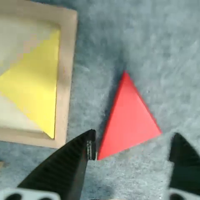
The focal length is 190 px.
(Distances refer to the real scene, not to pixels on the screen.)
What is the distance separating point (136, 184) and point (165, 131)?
7.8 centimetres

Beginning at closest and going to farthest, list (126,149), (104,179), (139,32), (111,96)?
(139,32)
(111,96)
(126,149)
(104,179)

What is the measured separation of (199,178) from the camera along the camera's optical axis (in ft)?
0.27

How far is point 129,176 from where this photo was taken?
0.673 ft

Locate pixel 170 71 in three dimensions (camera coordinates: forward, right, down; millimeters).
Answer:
(144, 55, -22)

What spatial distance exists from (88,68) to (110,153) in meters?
0.09

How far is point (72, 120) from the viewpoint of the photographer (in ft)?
0.56

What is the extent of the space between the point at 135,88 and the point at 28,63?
0.269 ft

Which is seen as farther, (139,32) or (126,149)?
(126,149)

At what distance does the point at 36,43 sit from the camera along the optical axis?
139 millimetres

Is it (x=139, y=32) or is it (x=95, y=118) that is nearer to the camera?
(x=139, y=32)

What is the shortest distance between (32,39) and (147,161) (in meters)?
0.15

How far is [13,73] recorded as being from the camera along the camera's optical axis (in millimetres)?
141

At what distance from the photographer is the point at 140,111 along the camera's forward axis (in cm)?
15.5

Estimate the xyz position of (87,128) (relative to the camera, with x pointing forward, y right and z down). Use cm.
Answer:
(17.6, -1.2, 2.6)

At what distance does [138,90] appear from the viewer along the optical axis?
15.3cm

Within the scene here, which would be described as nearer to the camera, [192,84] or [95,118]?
[192,84]

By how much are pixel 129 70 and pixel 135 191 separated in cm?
14.8

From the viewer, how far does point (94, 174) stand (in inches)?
8.18

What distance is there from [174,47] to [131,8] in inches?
1.65

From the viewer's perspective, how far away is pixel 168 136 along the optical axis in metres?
0.17

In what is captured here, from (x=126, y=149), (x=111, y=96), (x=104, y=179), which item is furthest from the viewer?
(x=104, y=179)

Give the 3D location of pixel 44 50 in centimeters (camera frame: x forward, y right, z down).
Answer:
(13.2, -3.8, -3.4)
